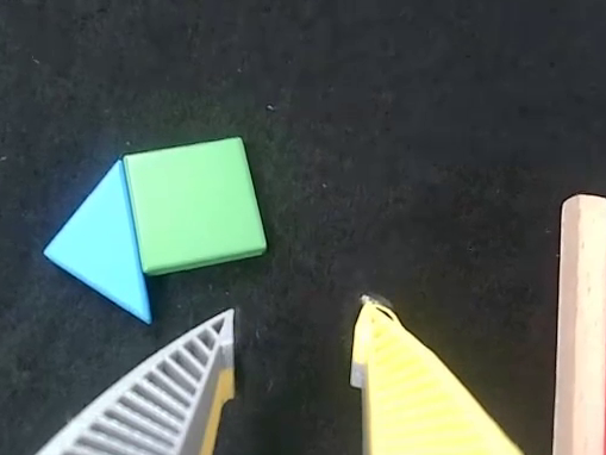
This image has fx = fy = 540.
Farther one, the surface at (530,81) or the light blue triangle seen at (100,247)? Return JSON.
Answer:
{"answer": "surface at (530,81)"}
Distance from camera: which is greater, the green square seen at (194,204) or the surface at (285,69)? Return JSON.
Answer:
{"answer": "surface at (285,69)"}
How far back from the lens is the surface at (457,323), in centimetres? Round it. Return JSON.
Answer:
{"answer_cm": 17}
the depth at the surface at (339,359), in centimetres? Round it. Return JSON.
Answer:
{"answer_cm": 16}
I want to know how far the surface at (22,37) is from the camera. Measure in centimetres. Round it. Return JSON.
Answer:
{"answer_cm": 16}
